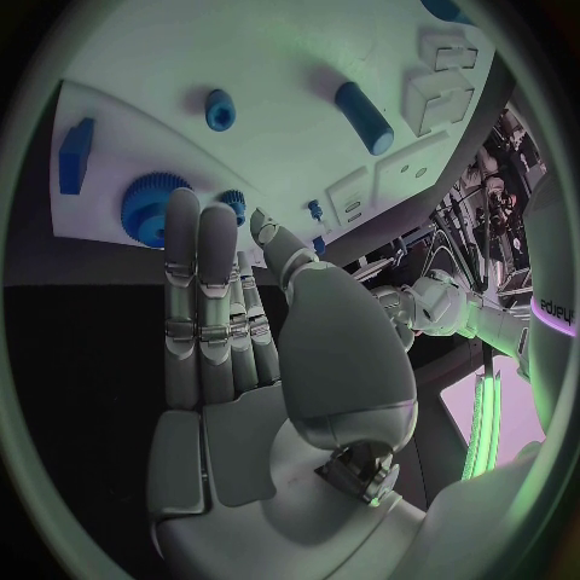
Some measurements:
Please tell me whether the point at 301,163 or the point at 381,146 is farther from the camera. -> The point at 301,163.
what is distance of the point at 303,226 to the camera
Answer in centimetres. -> 23.2 centimetres.
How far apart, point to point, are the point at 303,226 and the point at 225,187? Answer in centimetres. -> 13.7 centimetres.
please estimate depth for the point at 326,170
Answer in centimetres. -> 14.4 centimetres.
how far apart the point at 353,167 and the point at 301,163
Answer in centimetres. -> 6.6 centimetres.
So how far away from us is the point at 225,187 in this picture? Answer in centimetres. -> 11.9 centimetres.
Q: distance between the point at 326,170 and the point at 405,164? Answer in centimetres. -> 11.2 centimetres.
